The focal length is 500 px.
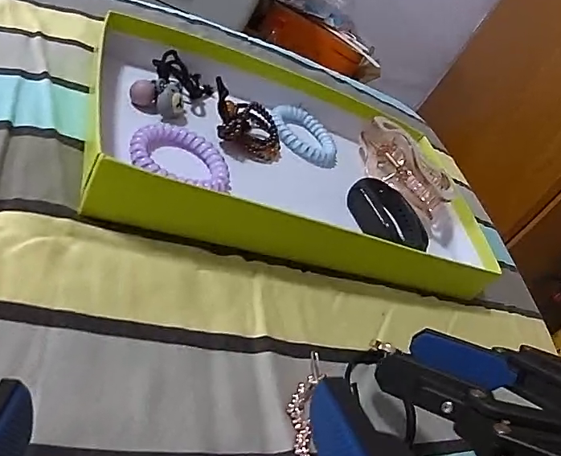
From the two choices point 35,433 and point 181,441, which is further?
point 181,441

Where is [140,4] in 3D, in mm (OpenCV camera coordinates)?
(-111, -193, 379)

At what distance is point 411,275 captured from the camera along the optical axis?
289mm

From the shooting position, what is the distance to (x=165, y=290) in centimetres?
19.9

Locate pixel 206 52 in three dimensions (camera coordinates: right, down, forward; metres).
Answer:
(-0.046, -0.117, 0.314)

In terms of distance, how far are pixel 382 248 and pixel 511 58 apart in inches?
43.46

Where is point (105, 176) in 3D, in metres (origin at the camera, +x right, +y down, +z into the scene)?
(-0.069, -0.021, 0.187)

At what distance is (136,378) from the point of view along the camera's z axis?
0.544ft

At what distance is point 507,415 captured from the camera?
165 millimetres

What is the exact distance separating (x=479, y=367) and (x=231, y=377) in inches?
5.15

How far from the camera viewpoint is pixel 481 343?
31.6 cm

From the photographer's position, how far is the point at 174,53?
290 millimetres

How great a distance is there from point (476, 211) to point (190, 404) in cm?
38.3

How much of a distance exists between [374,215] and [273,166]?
0.069m

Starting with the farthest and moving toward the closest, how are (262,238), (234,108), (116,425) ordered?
(234,108) → (262,238) → (116,425)

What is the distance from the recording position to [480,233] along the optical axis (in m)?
0.348

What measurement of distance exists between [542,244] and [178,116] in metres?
0.821

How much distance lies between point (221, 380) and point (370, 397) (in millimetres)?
82

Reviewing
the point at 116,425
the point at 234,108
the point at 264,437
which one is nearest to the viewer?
the point at 116,425

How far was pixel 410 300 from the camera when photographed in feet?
0.975

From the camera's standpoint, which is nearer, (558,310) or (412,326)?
(412,326)

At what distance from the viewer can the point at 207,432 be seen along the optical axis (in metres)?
0.168

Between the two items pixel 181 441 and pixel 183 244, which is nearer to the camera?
pixel 181 441
